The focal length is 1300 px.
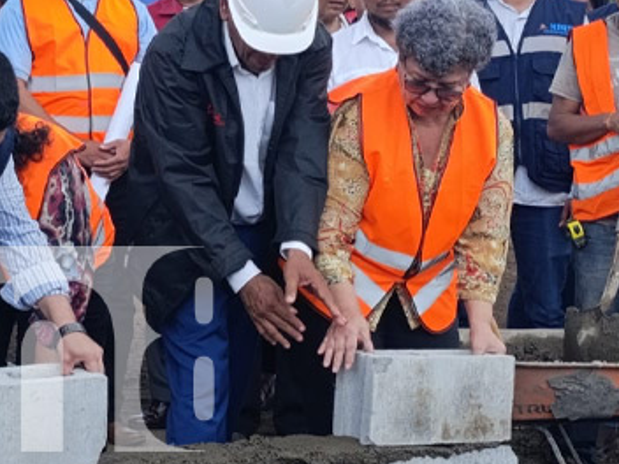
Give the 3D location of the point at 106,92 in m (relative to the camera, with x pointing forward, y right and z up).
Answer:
(5.19, -0.82, 0.57)

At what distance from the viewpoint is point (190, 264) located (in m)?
3.95

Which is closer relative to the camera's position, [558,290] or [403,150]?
[403,150]

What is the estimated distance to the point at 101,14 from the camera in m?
5.27

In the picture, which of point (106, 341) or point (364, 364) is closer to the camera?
point (364, 364)

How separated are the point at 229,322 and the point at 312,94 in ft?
2.52

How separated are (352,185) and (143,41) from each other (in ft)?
5.95

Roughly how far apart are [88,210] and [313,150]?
0.87m

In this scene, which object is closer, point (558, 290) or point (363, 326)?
point (363, 326)

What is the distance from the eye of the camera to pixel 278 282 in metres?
4.14

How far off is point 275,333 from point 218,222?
358 mm

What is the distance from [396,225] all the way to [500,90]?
81.2 inches

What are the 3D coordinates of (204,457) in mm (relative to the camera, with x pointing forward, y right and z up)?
(3443, -277, -596)

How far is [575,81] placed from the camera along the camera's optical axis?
5.26 m

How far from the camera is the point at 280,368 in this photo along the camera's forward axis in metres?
4.22

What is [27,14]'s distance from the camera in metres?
5.14

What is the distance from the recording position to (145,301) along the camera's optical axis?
4.04 meters

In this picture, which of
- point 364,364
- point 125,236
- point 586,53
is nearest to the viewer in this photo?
point 364,364

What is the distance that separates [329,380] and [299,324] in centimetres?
47

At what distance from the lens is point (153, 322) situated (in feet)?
13.3

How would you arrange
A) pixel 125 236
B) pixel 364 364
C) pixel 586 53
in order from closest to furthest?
pixel 364 364
pixel 125 236
pixel 586 53

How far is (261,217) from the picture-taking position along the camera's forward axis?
13.4 ft

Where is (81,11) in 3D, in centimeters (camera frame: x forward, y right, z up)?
(520, -93, 90)
